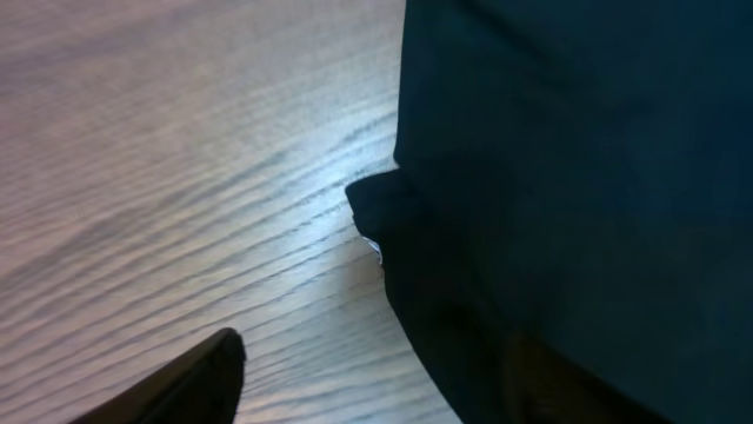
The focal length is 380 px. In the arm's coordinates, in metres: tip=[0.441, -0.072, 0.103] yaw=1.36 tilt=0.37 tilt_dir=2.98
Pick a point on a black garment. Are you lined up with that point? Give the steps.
Black garment: pixel (558, 217)
Spot straight below the gripper: (378, 264)
Offset right in the image: about 0.093 m
Offset up in the image: about 0.025 m
Image right, in the arm's axes = (cos(yaw), sin(yaw)) = (cos(1.36), sin(1.36)) = (0.209, 0.978)
Image up, in the arm's axes = (-sin(yaw), cos(yaw)) = (-0.978, 0.209)
Move = offset right * image right + offset up * image up = 0.093 * (0.209, 0.978) + 0.025 * (-0.978, 0.209) = (-0.005, 0.096) m
Goal = tip + move = (0.441, -0.072) + (-0.005, 0.096) = (0.436, 0.024) m
Length of the move = sqrt((-0.005)^2 + 0.096^2) = 0.096 m
Lined up (within 0.02 m)? 0.096 >= 0.02, so no
